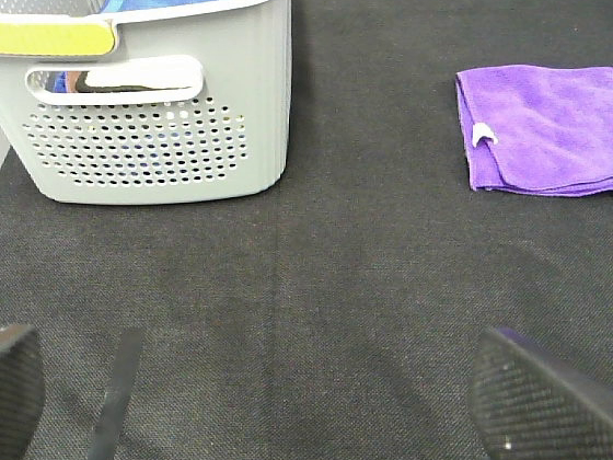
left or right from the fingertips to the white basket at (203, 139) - left
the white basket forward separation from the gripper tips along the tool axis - 12.5 in
